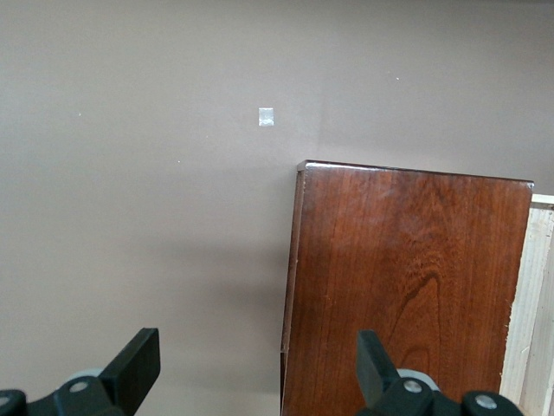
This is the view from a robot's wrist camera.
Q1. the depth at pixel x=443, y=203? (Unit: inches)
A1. 14.6

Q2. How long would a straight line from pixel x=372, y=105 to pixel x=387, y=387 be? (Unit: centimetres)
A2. 52.6

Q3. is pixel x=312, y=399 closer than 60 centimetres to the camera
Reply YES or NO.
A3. YES

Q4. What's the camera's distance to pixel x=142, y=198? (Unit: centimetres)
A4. 57.9

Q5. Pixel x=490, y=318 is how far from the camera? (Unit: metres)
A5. 0.387

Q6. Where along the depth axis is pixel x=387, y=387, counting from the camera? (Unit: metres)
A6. 0.111

